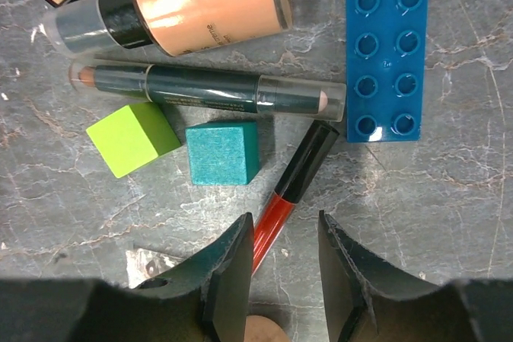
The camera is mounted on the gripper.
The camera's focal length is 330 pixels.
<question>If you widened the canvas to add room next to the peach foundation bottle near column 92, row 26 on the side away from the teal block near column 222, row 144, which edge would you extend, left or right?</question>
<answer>left</answer>
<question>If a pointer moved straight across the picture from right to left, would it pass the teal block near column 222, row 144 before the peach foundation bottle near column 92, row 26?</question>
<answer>yes</answer>
